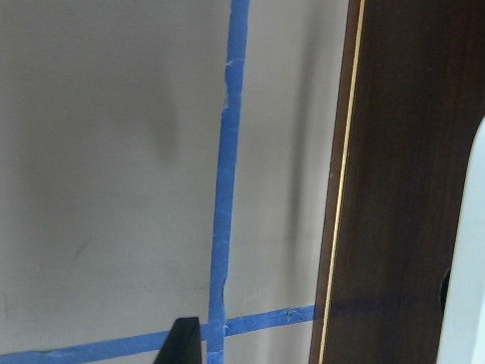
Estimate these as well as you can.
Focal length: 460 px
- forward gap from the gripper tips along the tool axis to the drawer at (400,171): 0.07 m
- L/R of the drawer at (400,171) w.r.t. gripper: Right
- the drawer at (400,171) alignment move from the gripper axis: 0.04 m right / 0.05 m up
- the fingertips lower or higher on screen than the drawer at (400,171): Lower
